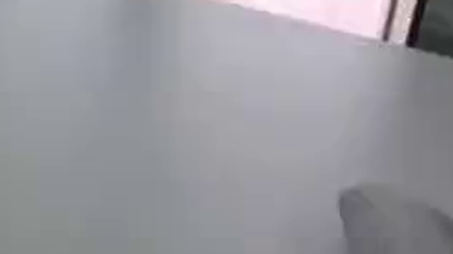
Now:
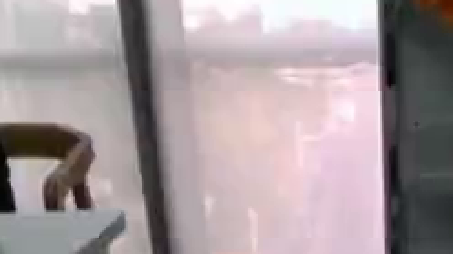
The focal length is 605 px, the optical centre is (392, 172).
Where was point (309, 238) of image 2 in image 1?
hidden
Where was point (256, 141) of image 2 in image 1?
out of view
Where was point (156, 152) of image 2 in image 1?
out of view
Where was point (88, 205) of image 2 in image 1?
out of view
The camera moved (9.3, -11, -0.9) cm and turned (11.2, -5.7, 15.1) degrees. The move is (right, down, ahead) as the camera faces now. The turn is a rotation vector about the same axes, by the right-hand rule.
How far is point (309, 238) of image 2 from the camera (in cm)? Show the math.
Match in image 1: hidden, so can't triangulate
Depth ≈ 182.7 cm
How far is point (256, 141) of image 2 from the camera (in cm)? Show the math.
Match in image 1: out of view, so can't triangulate
Depth ≈ 176.1 cm
